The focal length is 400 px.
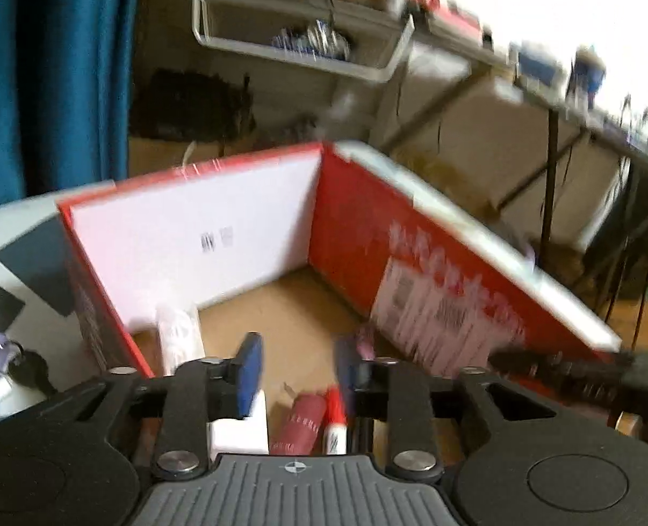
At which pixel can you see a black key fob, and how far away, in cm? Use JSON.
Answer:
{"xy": [32, 372], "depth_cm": 22.3}

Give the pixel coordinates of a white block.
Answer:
[239, 432]

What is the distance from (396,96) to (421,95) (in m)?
0.098

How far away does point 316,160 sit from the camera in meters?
0.326

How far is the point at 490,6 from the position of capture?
37.13 inches

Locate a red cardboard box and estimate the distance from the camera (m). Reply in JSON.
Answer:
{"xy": [358, 228], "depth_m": 0.327}

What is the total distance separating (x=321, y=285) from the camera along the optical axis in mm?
371

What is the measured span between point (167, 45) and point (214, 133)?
39.8cm

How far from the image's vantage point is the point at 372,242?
321 mm

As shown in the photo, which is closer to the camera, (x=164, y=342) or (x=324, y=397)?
(x=164, y=342)

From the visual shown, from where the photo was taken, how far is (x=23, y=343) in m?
0.236

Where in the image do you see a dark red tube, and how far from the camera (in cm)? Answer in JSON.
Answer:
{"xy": [303, 423], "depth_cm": 23.6}

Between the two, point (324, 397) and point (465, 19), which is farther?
point (465, 19)

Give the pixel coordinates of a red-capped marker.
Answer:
[335, 421]

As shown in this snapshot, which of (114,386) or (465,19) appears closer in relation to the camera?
(114,386)

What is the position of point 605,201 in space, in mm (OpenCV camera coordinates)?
(1363, -279, 1566)

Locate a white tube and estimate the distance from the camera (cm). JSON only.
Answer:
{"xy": [179, 331], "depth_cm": 23.5}

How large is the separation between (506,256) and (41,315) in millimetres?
566

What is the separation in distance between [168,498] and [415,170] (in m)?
1.204

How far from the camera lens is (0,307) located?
24.9cm

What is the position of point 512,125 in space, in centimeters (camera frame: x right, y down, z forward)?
(67.9, -47.8, 125.6)

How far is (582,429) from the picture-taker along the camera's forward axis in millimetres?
62

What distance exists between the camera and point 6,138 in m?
0.317
